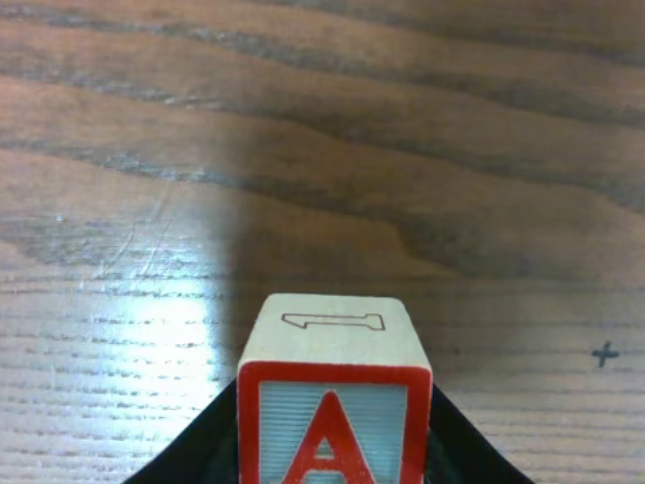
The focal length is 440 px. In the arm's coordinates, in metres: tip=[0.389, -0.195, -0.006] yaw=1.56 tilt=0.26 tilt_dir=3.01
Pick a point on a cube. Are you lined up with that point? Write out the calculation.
Cube: pixel (333, 371)
Going straight down, the gripper lands at: (322, 396)
Gap right in the image ≈ 0.001 m
Gap up in the image ≈ 0.019 m
Image right, in the arm's axes = (cos(yaw), sin(yaw)) = (cos(1.56), sin(1.56)) = (0.011, 1.000)
Image up, in the arm's axes = (-sin(yaw), cos(yaw)) = (-1.000, 0.011)
Move = gap right · image right + gap up · image up = 0.001 · (0.011, 1.000) + 0.019 · (-1.000, 0.011) = (-0.019, 0.001) m
Target = tip + move = (0.389, -0.195) + (-0.019, 0.001) = (0.370, -0.194) m
Distance to move = √((-0.019)² + 0.001²) = 0.019 m
Lined up (within 0.02 m)? 0.019 < 0.02, so yes
